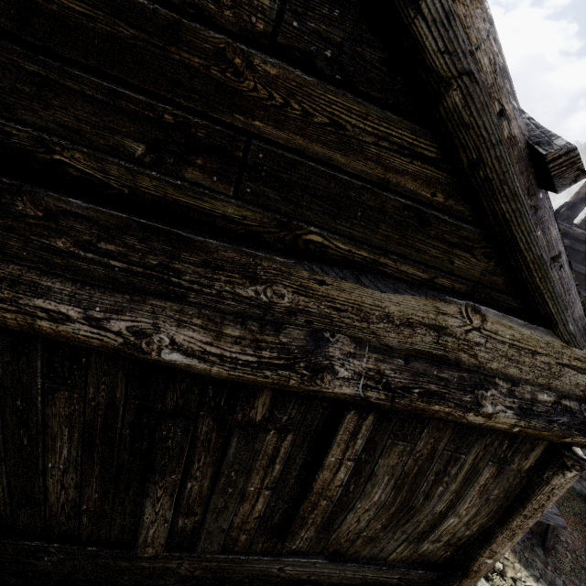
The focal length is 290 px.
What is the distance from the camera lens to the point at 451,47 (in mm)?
1061

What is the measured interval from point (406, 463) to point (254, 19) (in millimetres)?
2874

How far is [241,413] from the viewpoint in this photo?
1979 mm

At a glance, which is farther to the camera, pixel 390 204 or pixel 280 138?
pixel 390 204

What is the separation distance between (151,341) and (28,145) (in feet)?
3.45

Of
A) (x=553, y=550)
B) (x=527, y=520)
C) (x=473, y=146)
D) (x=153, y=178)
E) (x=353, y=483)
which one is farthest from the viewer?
(x=553, y=550)

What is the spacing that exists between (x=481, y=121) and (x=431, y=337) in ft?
3.79

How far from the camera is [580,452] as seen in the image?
102 inches

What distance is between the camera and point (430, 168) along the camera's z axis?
1393mm

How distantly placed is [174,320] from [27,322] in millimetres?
733

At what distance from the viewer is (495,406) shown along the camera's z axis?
6.52 ft

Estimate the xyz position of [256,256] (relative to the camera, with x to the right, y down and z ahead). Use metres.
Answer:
(-0.19, -0.19, 1.54)

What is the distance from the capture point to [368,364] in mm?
1756

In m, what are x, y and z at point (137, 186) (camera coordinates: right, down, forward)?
(-0.75, -0.52, 1.42)

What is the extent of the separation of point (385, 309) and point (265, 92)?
1.24 m

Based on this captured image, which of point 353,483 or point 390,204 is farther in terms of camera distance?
point 353,483

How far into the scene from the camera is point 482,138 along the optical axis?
4.07 feet

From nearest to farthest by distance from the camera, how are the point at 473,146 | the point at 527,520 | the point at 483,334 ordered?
the point at 473,146 → the point at 483,334 → the point at 527,520

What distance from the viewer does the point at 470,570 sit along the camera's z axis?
10.0 feet

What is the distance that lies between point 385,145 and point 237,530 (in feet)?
10.4

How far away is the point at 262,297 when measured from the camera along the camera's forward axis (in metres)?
1.63

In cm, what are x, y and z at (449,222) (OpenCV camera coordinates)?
(82, -37, 155)
